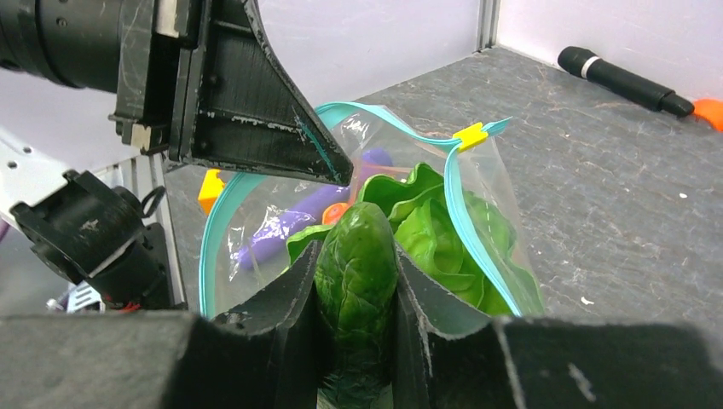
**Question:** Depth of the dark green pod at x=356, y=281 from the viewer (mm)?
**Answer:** It's roughly 89 mm from the lens.

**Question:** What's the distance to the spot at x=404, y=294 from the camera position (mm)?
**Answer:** Approximately 91 mm.

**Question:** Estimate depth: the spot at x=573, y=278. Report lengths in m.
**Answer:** Its depth is about 0.367 m.

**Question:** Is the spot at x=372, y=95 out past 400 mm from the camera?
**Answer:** yes

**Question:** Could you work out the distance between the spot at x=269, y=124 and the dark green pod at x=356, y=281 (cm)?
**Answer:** 11.0 cm or so.

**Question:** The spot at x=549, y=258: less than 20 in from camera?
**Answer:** yes

